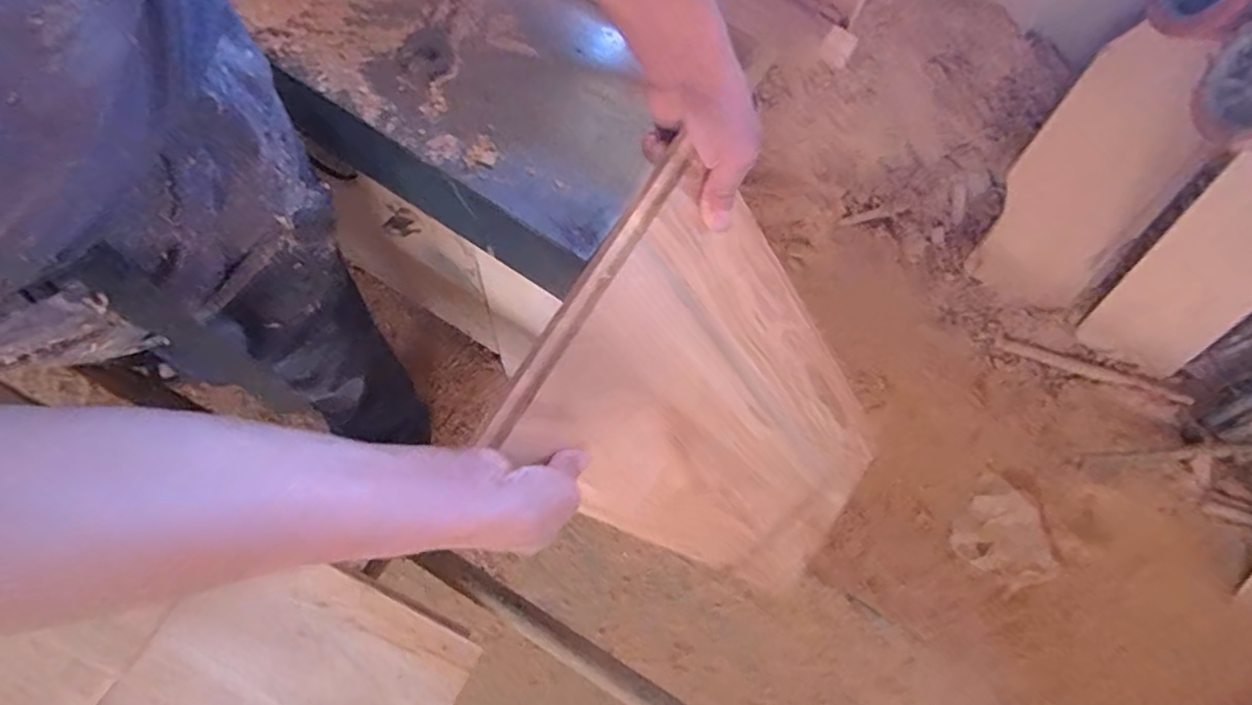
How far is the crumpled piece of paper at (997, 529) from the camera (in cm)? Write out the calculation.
Opposite edges: (964, 508), (1058, 567)
True size ≈ 22.0 cm
Size in the image = √((1058 - 964)² + (567 - 508)²) = 111 px
Focal length ≈ 630 px
Distance from the camera = focal length × true size / size in the image = 630 × 22.0 / 111 = 124.9 cm
